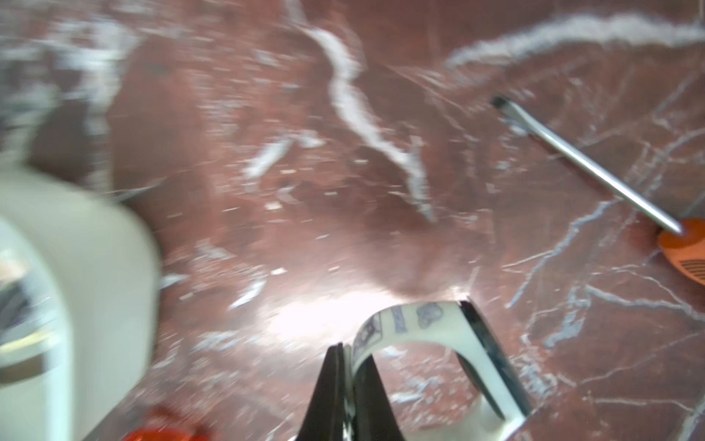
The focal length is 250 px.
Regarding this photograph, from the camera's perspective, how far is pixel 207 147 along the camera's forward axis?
0.497ft

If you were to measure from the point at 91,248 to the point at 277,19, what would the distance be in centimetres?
15.1

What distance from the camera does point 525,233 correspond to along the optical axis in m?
0.13

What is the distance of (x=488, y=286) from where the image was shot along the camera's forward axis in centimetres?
14.0

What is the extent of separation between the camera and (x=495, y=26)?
0.379 ft

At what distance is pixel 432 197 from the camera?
5.34 inches

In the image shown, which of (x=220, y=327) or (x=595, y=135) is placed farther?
(x=220, y=327)

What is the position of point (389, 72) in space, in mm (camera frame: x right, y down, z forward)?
(22, -69, 127)

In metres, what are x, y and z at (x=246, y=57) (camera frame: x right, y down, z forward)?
(-0.055, -0.082, 0.137)

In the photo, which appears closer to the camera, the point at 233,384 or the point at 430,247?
the point at 430,247

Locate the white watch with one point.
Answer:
(412, 316)

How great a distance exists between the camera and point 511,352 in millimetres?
146

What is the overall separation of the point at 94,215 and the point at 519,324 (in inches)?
10.01

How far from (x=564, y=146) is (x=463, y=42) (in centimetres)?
6.6

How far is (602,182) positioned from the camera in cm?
11.5

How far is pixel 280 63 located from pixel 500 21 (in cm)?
11.0

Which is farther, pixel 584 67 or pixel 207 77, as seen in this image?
pixel 207 77

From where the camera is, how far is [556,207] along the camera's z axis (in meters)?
0.13
